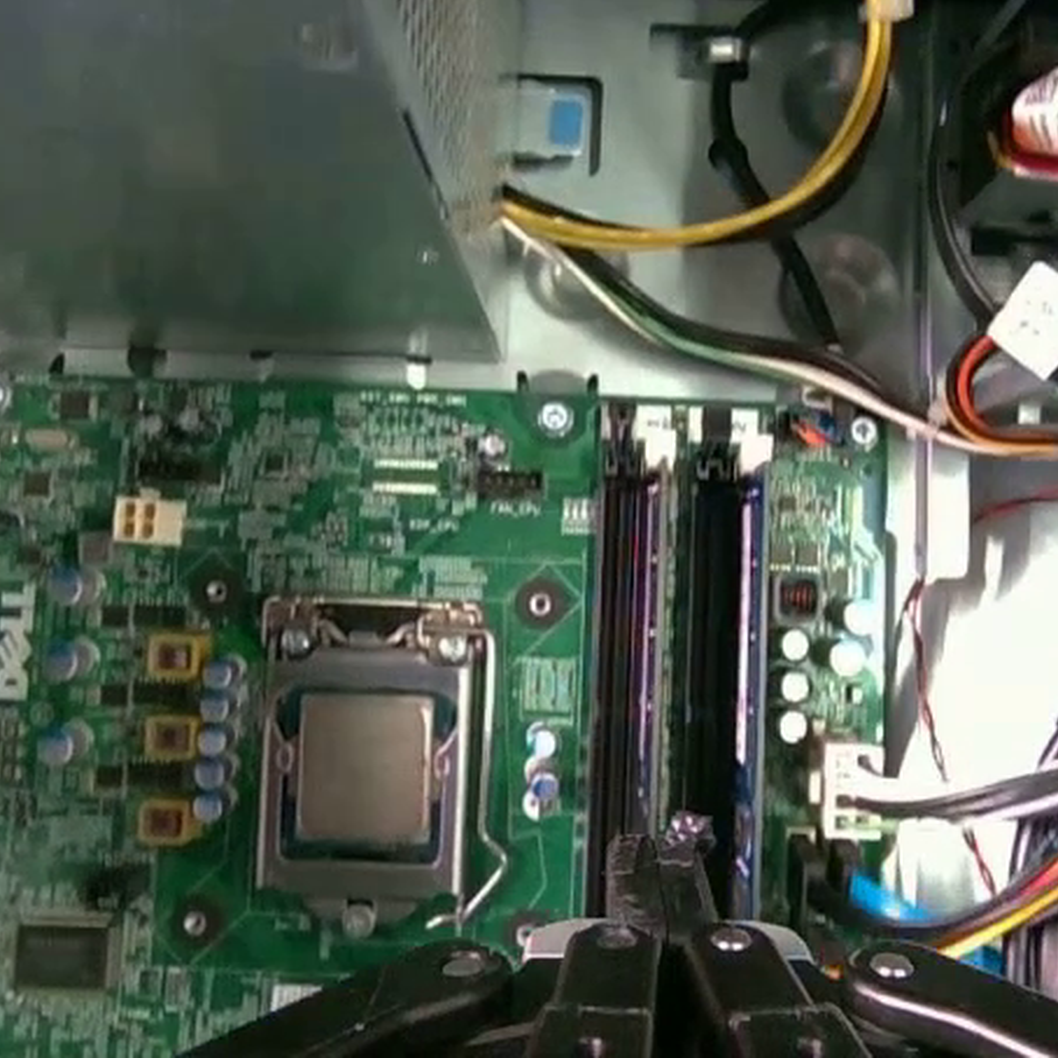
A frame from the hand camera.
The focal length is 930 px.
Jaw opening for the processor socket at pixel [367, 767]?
The processor socket at pixel [367, 767] measures 5 centimetres across.
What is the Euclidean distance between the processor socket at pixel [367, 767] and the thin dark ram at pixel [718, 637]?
The estimated distance from the thin dark ram at pixel [718, 637] to the processor socket at pixel [367, 767] is 8 centimetres.
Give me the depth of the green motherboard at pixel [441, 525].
The distance between the lens and the green motherboard at pixel [441, 525] is 22 centimetres.
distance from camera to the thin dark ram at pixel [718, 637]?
In this image, the depth of the thin dark ram at pixel [718, 637] is roughly 21 centimetres.
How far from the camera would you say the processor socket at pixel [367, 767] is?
Looking through the camera, the processor socket at pixel [367, 767] is about 21 centimetres away.
